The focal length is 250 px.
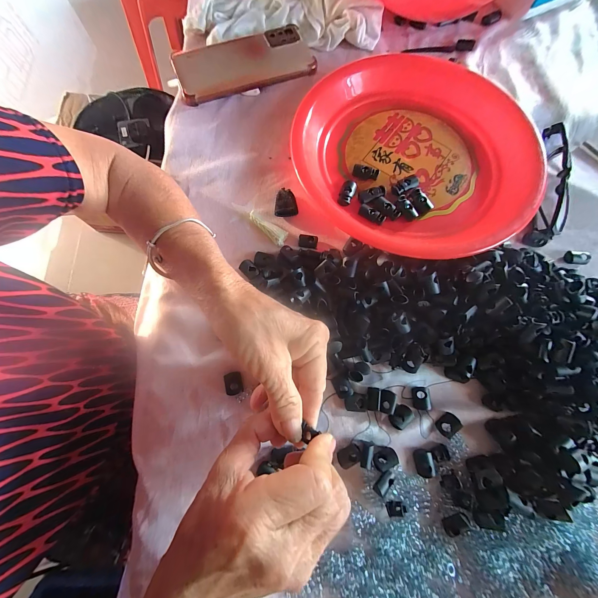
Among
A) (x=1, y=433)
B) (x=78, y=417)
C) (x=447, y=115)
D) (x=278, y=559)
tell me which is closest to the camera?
(x=278, y=559)

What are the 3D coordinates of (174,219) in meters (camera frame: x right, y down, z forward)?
(-0.104, -0.066, 0.212)

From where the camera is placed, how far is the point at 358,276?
247mm

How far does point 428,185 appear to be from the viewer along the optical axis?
0.905 ft

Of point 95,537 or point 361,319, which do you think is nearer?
point 361,319

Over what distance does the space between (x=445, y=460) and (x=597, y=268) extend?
0.865ft

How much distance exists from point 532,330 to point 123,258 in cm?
91.7

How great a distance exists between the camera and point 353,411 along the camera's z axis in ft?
0.757

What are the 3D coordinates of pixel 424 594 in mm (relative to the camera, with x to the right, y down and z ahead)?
(97, 227, 195)

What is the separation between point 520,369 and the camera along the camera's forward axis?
0.223 meters

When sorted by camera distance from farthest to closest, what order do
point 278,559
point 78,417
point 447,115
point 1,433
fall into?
point 447,115 > point 78,417 > point 1,433 > point 278,559

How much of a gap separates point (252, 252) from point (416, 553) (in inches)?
11.59

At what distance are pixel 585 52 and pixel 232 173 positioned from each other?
51.3cm

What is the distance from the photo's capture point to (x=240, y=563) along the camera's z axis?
0.124 m

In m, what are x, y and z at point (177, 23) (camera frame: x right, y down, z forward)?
(-0.309, -0.702, 0.645)

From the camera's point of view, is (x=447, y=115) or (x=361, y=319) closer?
(x=361, y=319)

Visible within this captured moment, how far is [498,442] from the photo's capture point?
22.7cm

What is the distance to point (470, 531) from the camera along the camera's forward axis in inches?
8.25

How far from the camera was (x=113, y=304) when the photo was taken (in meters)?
0.385

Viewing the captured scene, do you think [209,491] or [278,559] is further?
[209,491]

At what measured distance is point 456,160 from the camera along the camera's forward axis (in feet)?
0.933

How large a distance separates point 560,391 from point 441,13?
0.444 meters

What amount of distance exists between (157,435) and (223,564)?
13.2cm
